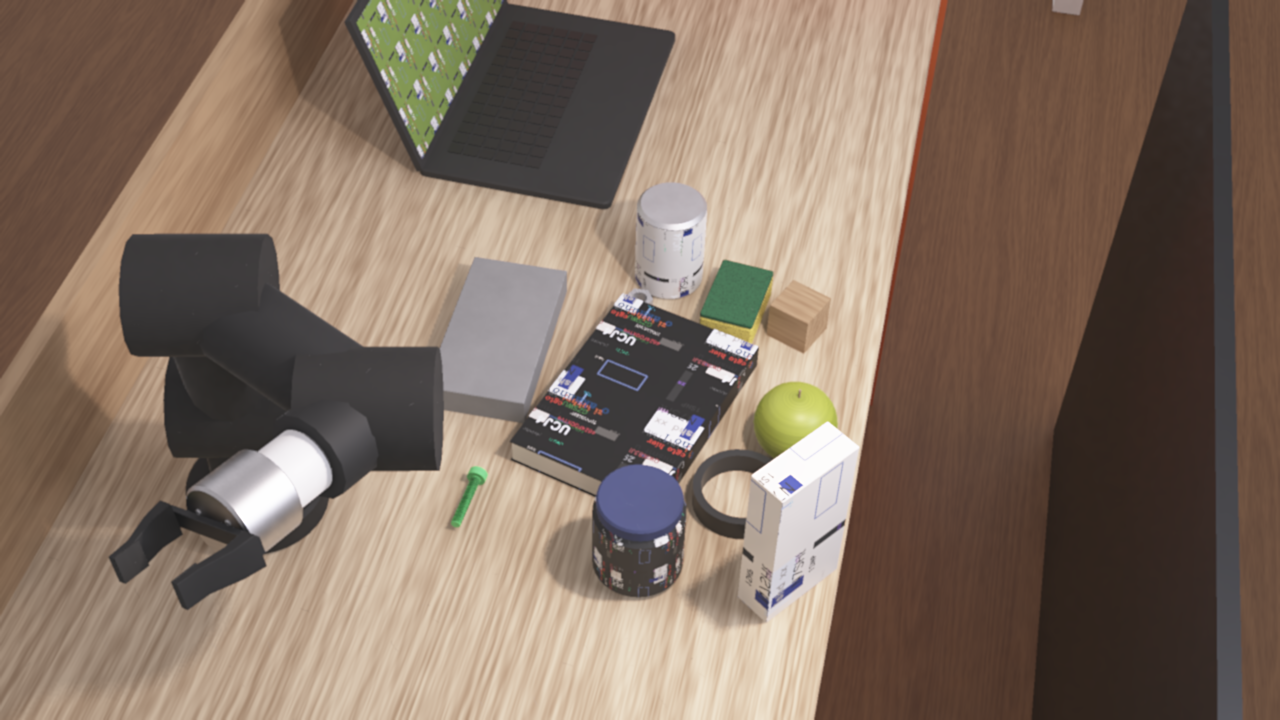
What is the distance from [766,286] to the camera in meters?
1.814

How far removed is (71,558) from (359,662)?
30.3cm

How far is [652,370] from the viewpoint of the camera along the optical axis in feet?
5.703

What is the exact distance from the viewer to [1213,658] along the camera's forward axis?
144.5 cm

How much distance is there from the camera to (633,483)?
154.6 cm

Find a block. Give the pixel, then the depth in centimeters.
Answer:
[798, 316], 177.0 centimeters

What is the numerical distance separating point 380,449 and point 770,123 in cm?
88.6

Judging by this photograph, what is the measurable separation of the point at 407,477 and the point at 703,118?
637 mm

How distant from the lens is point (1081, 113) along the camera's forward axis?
350.9 cm

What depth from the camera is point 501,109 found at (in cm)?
204.0

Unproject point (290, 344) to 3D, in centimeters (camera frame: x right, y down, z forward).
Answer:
(-27.6, -1.2, 134.4)

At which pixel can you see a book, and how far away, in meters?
(635, 397), 1.713 meters

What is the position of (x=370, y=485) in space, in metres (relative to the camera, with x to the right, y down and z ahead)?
(-0.264, 0.123, 1.666)

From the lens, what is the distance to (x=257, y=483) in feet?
4.111

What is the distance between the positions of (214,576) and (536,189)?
836 mm

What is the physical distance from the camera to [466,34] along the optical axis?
6.818ft

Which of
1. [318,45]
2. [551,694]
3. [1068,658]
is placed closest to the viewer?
[551,694]

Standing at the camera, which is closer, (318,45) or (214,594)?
(214,594)

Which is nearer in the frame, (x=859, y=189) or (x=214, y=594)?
(x=214, y=594)
